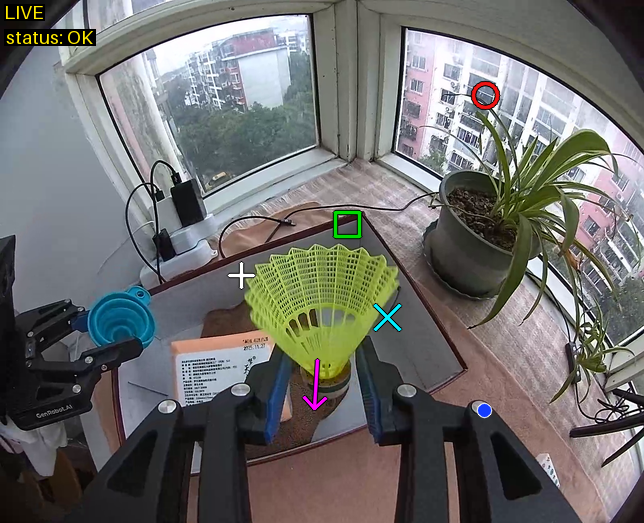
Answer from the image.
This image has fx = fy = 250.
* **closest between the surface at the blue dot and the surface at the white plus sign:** the surface at the blue dot
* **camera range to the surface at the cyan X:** 0.296 m
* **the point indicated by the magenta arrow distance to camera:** 0.203 m
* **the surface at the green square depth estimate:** 0.261 m
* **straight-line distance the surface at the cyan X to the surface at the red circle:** 0.376 m
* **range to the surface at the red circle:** 0.238 m
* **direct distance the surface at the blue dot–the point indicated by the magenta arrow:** 0.170 m
